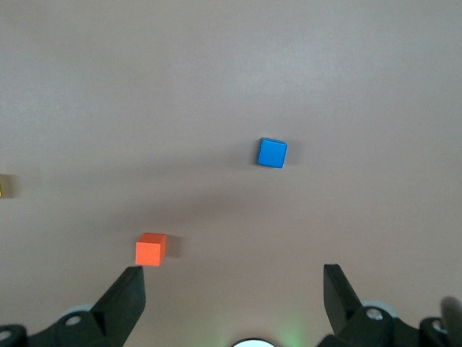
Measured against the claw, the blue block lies right.
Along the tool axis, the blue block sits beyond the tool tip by 439mm.
